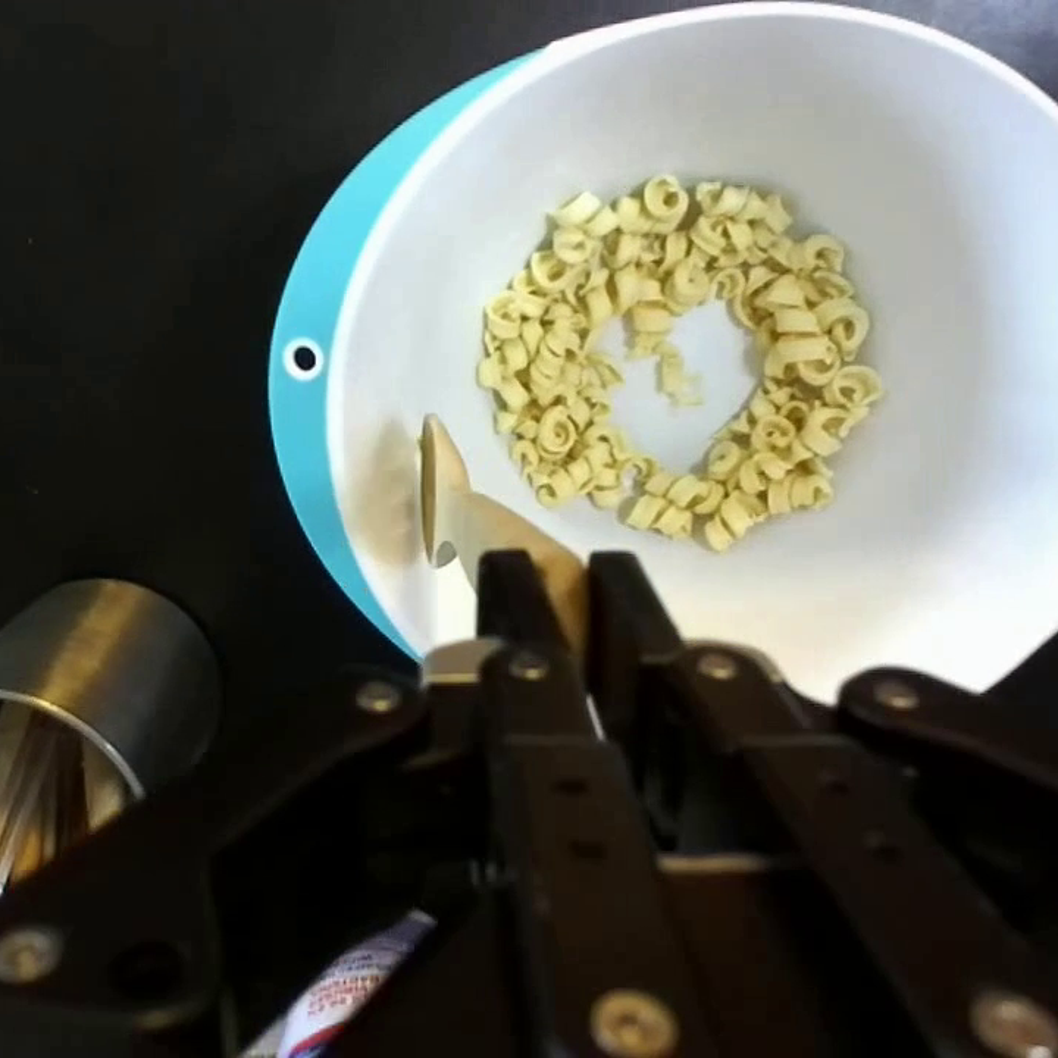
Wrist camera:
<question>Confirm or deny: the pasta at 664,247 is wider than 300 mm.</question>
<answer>Nope.</answer>
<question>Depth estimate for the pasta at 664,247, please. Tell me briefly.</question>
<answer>The depth of the pasta at 664,247 is 502 mm.</answer>
